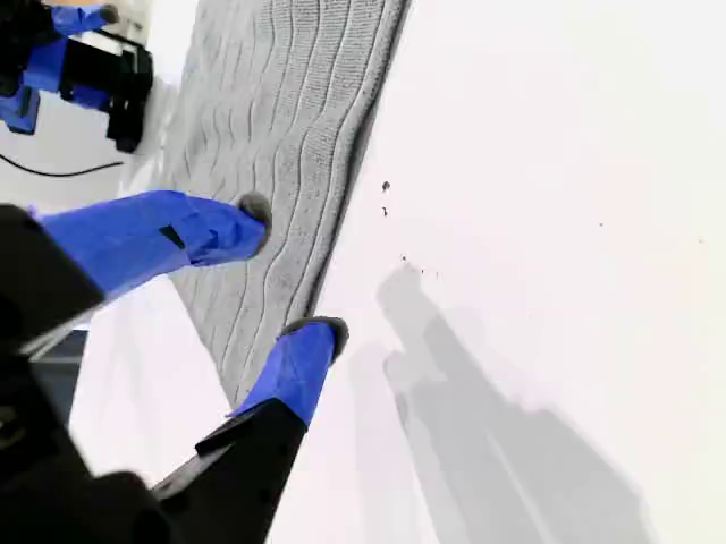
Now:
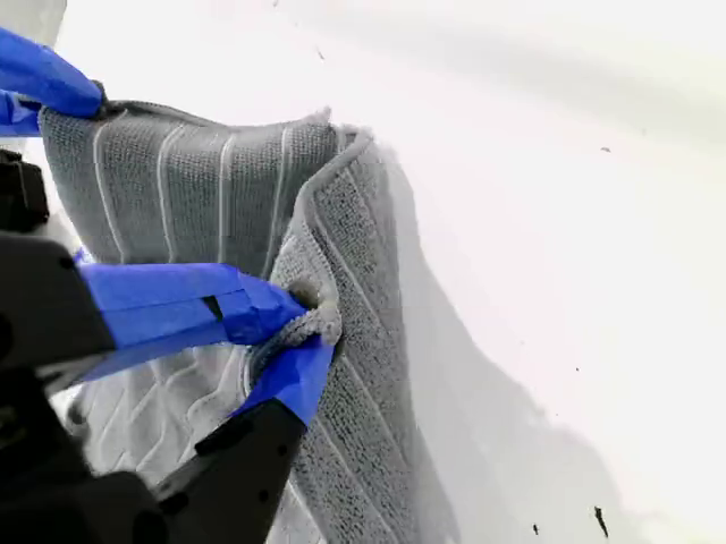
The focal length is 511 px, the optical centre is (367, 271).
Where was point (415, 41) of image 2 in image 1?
out of view
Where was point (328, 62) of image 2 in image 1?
out of view
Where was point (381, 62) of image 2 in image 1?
out of view
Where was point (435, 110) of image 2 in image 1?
out of view
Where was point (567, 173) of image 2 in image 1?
out of view
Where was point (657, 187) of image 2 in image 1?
out of view
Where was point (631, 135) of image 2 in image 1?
out of view
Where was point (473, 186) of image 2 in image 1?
out of view
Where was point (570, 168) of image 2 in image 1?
out of view
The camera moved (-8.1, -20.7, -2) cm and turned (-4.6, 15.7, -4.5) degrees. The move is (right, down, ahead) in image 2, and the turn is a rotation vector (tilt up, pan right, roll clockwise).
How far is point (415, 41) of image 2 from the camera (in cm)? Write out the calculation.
In image 1: out of view, so can't triangulate
Estimated depth: about 24.3 cm
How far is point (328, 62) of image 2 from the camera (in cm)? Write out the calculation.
In image 1: out of view, so can't triangulate
Estimated depth: about 27.9 cm
